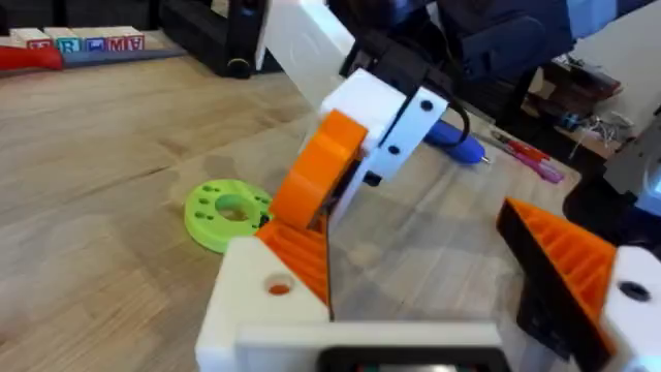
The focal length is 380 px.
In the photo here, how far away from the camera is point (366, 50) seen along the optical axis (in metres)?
0.221

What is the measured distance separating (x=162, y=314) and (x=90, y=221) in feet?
0.364

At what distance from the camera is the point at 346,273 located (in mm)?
373

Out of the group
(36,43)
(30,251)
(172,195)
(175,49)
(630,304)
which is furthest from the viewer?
(175,49)

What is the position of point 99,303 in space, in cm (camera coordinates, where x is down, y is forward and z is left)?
(8.1, 27.0, 16.4)

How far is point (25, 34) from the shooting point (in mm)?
462

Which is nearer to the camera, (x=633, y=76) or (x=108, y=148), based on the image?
(x=108, y=148)

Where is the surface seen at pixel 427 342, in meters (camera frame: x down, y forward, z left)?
(0.034, 0.085, -0.022)

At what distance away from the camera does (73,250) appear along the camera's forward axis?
29.4 centimetres

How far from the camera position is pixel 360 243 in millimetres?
416

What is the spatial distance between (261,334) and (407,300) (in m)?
0.305

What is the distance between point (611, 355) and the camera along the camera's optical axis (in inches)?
3.84

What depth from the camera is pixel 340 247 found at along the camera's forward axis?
0.399 metres

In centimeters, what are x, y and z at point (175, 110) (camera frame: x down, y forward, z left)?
(-10.5, 49.5, 20.1)

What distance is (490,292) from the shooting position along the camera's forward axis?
1.393 ft

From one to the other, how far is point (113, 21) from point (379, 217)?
286.4 cm

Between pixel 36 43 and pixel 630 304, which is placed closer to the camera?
pixel 630 304

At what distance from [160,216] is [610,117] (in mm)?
2303

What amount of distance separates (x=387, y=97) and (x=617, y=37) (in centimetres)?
232.4

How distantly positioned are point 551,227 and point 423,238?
0.324m

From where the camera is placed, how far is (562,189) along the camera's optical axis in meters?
0.738

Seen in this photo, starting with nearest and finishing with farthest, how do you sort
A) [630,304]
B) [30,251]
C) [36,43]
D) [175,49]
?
[630,304] → [30,251] → [36,43] → [175,49]

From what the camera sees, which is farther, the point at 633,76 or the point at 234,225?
the point at 633,76
